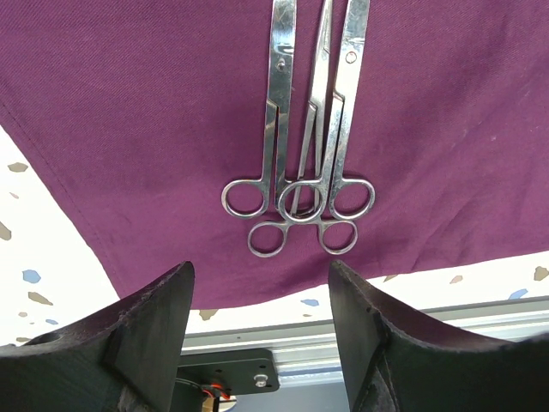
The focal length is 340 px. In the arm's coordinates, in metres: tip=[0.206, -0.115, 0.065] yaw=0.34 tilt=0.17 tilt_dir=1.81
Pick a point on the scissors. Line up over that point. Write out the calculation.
Scissors: pixel (283, 21)
Spot straight below the gripper: (262, 197)
Gap right in the picture ~ 0.009 m
Gap up in the picture ~ 0.087 m
Picture right, in the arm's axes = (cos(yaw), sin(yaw)) = (cos(0.34), sin(0.34)) = (0.943, 0.333)
Picture up, in the arm's axes = (-sin(yaw), cos(yaw)) = (-0.333, 0.943)
Move = gap right * picture right + gap up * picture up = 0.009 * (0.943, 0.333) + 0.087 * (-0.333, 0.943) = (-0.020, 0.085) m
Goal = tip + move = (0.206, -0.115) + (-0.020, 0.085) = (0.186, -0.030) m
Length of the move = sqrt((-0.020)**2 + 0.085**2) = 0.087 m
Already lined up (within 0.02 m)? 0.087 >= 0.02, so no
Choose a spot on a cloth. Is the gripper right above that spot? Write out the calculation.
Cloth: pixel (132, 106)
Spot straight below the gripper: (262, 197)
Gap right in the picture ~ -0.059 m
Gap up in the picture ~ 0.051 m
Picture right, in the arm's axes = (cos(yaw), sin(yaw)) = (cos(0.34), sin(0.34)) = (0.943, 0.333)
Picture up, in the arm's axes = (-sin(yaw), cos(yaw)) = (-0.333, 0.943)
Move = gap right * picture right + gap up * picture up = -0.059 * (0.943, 0.333) + 0.051 * (-0.333, 0.943) = (-0.073, 0.028) m
Goal = tip + move = (0.206, -0.115) + (-0.073, 0.028) = (0.133, -0.087) m
Length of the move = sqrt((-0.073)**2 + 0.028**2) = 0.078 m
Lined up (within 0.02 m)? 0.078 >= 0.02, so no
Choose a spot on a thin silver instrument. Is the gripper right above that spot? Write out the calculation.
Thin silver instrument: pixel (319, 76)
Spot straight below the gripper: (262, 197)
Gap right in the picture ~ 0.025 m
Gap up in the picture ~ 0.065 m
Picture right, in the arm's axes = (cos(yaw), sin(yaw)) = (cos(0.34), sin(0.34)) = (0.943, 0.333)
Picture up, in the arm's axes = (-sin(yaw), cos(yaw)) = (-0.333, 0.943)
Move = gap right * picture right + gap up * picture up = 0.025 * (0.943, 0.333) + 0.065 * (-0.333, 0.943) = (0.002, 0.070) m
Goal = tip + move = (0.206, -0.115) + (0.002, 0.070) = (0.208, -0.045) m
Length of the move = sqrt(0.002**2 + 0.070**2) = 0.070 m
Lined up (within 0.02 m)? 0.070 >= 0.02, so no
